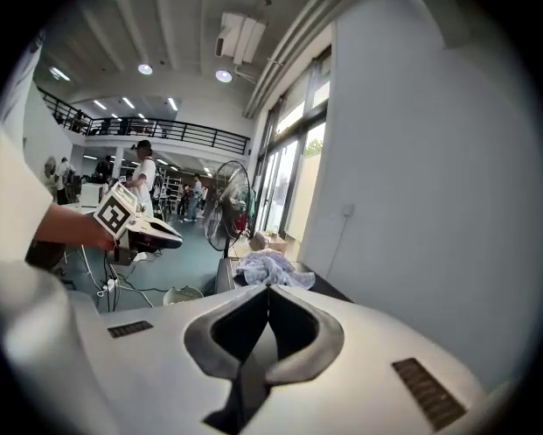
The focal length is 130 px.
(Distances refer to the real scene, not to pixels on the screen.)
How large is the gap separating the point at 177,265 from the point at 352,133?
259.9 cm

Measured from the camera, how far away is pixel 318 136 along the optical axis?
1.72 metres

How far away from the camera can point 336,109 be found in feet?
3.16

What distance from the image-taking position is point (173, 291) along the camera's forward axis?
100.2 centimetres

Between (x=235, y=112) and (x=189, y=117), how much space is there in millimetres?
1810

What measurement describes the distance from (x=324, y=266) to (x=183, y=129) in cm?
596.5

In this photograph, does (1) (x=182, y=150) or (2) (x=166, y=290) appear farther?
(1) (x=182, y=150)

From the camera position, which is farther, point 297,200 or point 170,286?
point 297,200

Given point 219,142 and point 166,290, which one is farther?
point 219,142

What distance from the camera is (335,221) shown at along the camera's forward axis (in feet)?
3.00

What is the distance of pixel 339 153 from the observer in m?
0.93

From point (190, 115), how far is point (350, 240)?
20.150 feet

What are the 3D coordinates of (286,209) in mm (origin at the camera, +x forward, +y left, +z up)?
(2224, -253, 134)

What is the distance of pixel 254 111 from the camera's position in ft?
14.28

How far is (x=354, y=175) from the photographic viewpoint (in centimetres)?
79.8

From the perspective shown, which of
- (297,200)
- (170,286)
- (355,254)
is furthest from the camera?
(297,200)

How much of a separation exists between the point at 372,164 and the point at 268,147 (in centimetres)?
314.5

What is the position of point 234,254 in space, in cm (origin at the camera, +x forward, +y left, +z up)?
(149.2, 43.3, -43.4)

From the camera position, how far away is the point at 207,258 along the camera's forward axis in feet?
7.05

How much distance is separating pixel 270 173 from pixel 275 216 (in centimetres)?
120.5

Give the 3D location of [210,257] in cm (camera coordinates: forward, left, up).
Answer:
(220.2, 110.6, -72.7)

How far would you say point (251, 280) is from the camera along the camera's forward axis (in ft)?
1.47

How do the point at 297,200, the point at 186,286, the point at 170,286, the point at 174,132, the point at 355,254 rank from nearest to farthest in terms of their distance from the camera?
the point at 355,254 < the point at 186,286 < the point at 170,286 < the point at 297,200 < the point at 174,132
